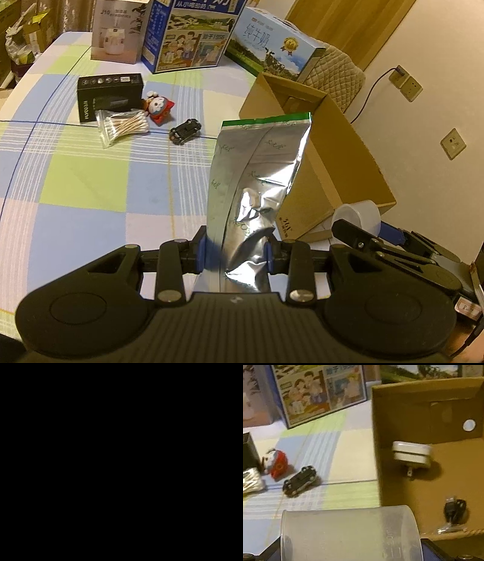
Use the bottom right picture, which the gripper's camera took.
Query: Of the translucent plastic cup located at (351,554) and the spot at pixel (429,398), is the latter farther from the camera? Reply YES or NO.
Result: YES
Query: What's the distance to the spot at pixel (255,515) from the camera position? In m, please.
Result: About 0.439 metres
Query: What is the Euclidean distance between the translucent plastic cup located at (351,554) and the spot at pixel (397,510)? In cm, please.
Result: About 3.4 centimetres
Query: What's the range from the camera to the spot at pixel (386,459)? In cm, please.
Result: About 50.0 centimetres
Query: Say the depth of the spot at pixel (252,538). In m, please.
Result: About 0.395 metres
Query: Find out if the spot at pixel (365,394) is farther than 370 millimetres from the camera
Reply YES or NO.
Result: YES
